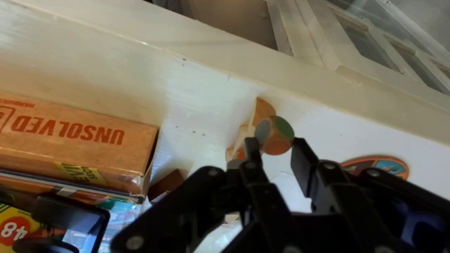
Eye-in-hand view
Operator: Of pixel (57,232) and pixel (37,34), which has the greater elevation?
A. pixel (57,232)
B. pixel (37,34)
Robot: A. pixel (57,232)
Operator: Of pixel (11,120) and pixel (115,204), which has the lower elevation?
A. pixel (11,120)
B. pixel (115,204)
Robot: A. pixel (11,120)
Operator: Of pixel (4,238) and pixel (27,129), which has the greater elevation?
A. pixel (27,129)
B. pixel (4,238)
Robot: B. pixel (4,238)
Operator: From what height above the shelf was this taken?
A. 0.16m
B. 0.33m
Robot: A. 0.16m
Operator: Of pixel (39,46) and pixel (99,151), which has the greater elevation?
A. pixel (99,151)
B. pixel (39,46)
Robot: A. pixel (99,151)
